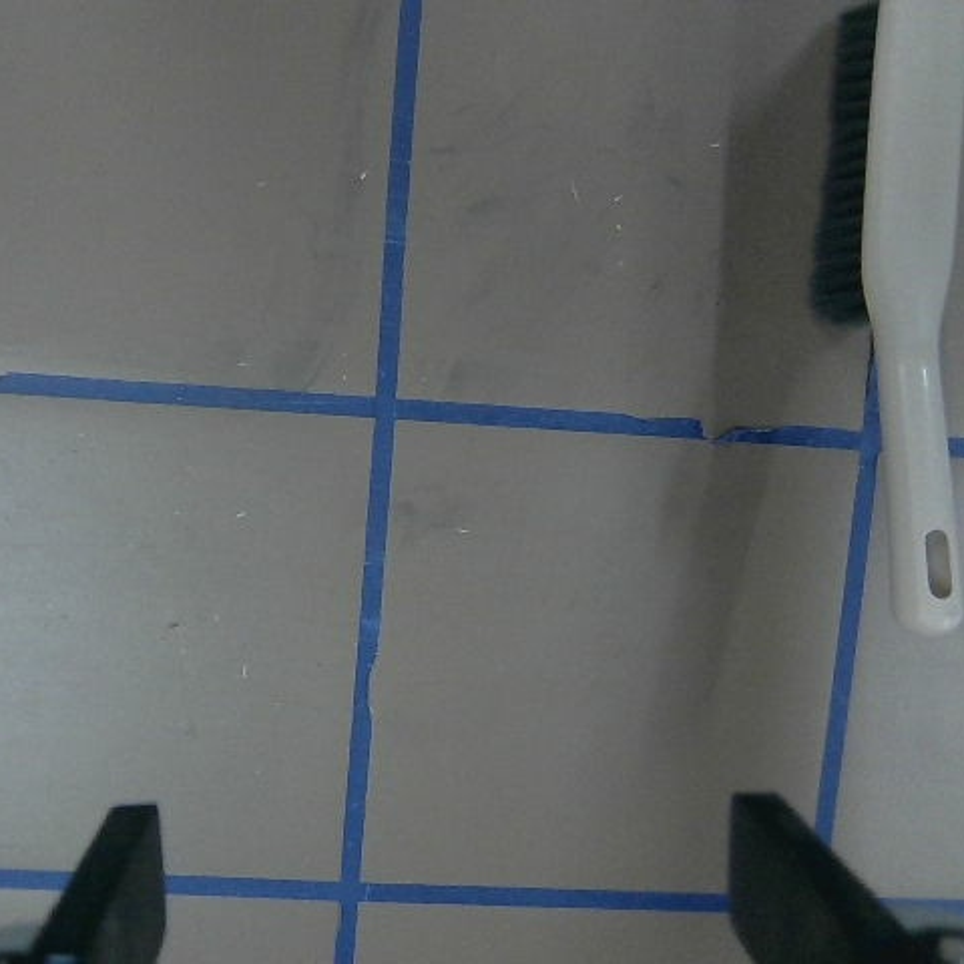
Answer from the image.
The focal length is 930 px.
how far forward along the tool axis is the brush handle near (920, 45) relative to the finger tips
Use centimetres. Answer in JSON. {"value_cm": 25.2}
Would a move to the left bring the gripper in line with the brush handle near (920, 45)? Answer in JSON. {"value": false}
